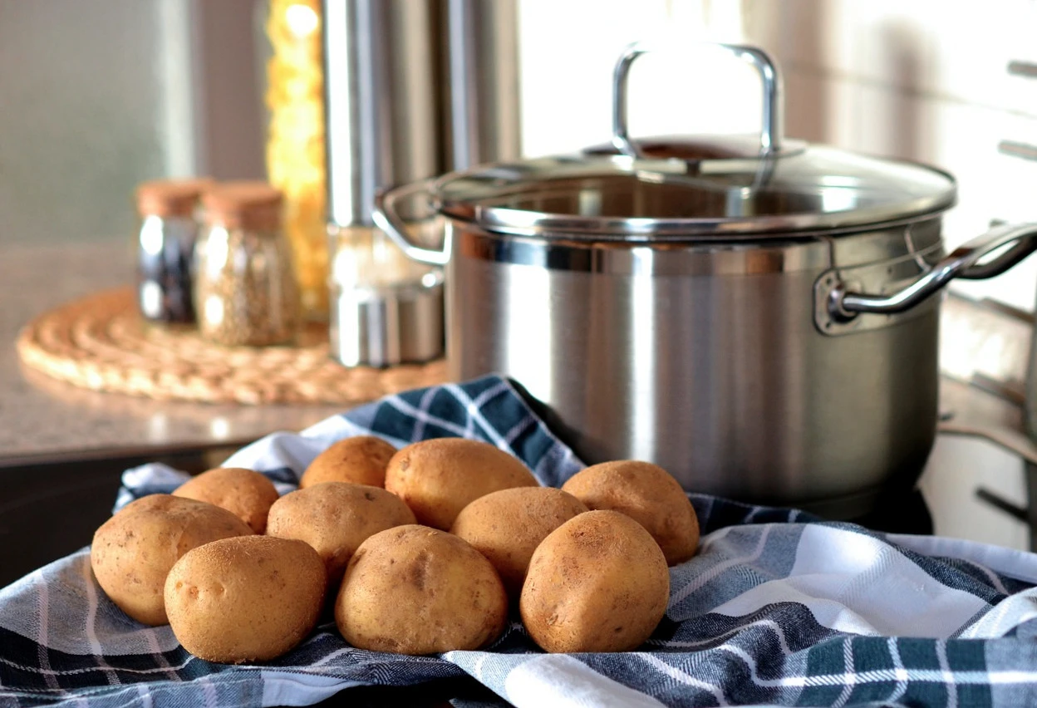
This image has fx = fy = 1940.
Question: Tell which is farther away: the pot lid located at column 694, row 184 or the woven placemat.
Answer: The woven placemat

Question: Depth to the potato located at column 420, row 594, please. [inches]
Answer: 29.9 inches

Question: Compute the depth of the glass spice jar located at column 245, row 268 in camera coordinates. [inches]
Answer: 49.8 inches

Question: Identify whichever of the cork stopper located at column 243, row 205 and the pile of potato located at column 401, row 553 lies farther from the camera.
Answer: The cork stopper

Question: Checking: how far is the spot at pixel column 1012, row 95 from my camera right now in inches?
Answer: 42.2 inches

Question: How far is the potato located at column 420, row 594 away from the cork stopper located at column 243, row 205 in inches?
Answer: 21.6 inches

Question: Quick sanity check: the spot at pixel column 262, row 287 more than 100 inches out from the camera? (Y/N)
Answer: N

